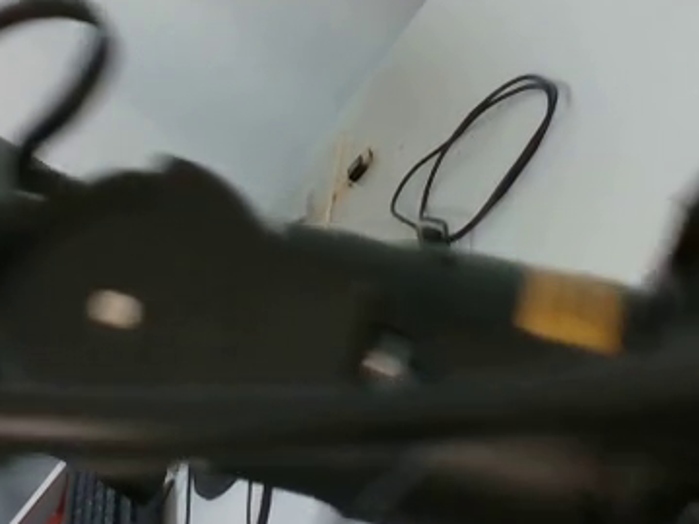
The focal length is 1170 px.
**Question:** I'm trying to tell which is farther from the camera, the surface at column 284, row 272 or the surface at column 4, row 107.
[A] the surface at column 284, row 272 [B] the surface at column 4, row 107
**Answer:** [B] the surface at column 4, row 107

**Question:** The surface at column 101, row 493 is how far from the camera?
[A] 3.988 m [B] 0.494 m [C] 1.988 m [D] 0.991 m
**Answer:** [D] 0.991 m

**Question:** Work out how far the surface at column 668, row 497 is from the surface at column 284, row 272.
[A] 0.162 m [B] 0.320 m [C] 0.082 m
**Answer:** [C] 0.082 m

**Question:** Tell me the distance from the viewpoint to the surface at column 686, row 478.
[A] 0.318 m [B] 0.143 m [C] 0.475 m [D] 0.213 m
**Answer:** [D] 0.213 m

**Question:** Tell me how far into the scene the surface at column 340, row 344 sits, measured from the camera.
[A] 0.102 m [B] 0.223 m [C] 1.075 m [D] 0.490 m
**Answer:** [B] 0.223 m

